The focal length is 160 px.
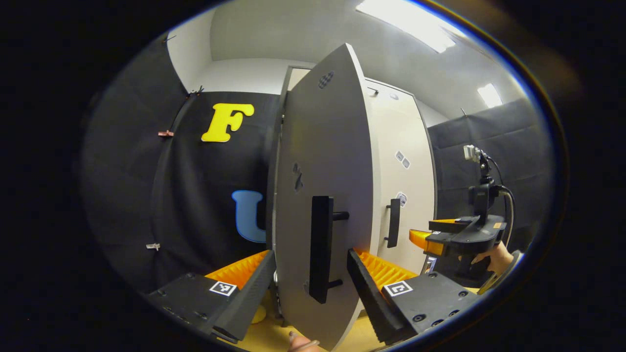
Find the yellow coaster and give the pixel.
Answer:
(258,314)

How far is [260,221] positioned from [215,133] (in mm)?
569

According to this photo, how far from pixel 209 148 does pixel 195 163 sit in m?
0.11

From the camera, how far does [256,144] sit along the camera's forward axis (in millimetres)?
728

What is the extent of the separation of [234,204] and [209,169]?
0.781ft

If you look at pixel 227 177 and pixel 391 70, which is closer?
pixel 227 177

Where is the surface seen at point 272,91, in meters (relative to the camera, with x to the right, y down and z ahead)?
(-0.292, -0.726, 0.953)

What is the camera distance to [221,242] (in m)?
0.60

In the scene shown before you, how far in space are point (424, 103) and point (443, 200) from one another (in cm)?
198.0

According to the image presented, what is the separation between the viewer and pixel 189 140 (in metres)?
0.65

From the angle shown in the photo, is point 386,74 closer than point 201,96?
No

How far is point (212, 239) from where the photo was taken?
0.59 m

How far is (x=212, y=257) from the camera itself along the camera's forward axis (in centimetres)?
56.9

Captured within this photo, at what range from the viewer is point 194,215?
1.945ft

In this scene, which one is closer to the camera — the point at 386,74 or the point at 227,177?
the point at 227,177

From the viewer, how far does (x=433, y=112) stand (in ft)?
6.04

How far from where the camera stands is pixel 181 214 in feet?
1.88

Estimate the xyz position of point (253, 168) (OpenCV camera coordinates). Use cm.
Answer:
(-28.0, -5.7, 70.4)
